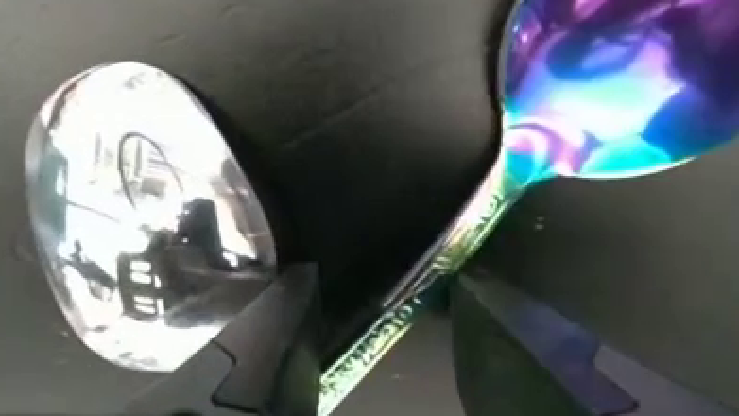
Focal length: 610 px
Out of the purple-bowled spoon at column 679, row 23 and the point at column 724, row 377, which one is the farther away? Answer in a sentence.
I'd go with the point at column 724, row 377.
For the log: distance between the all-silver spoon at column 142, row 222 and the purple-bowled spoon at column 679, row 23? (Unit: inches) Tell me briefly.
approx 3.3 inches
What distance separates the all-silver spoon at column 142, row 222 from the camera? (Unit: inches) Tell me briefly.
Roughly 3.8 inches.
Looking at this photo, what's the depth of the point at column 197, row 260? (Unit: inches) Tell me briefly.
Around 3.8 inches.
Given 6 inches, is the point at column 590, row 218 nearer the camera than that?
yep
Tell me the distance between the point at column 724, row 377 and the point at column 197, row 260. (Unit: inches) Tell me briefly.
Roughly 3.8 inches in a straight line.
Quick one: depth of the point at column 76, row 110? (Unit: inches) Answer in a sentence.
I'd estimate 3.7 inches.
